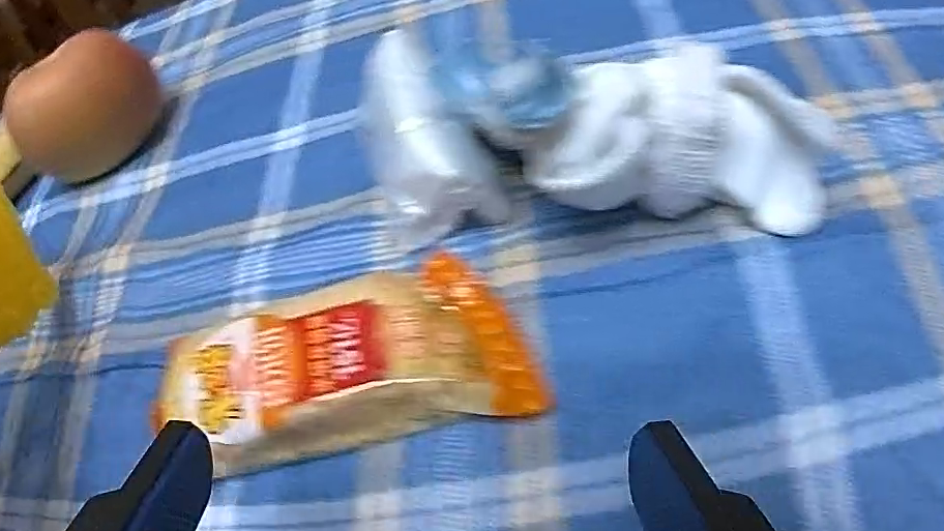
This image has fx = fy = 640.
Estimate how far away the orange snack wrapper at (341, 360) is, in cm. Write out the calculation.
Actual size ≈ 4.1 cm
Opposite edges: (327, 287), (359, 445)
Apparent size = sqrt((359 - 327)^2 + (445 - 287)^2) = 161 px
Distance from the camera = focal length * actual size / apparent size = 640 * 4.1 / 161 = 16.3 cm
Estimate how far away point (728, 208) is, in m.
0.165
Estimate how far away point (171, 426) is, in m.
0.104
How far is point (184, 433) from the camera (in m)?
0.103
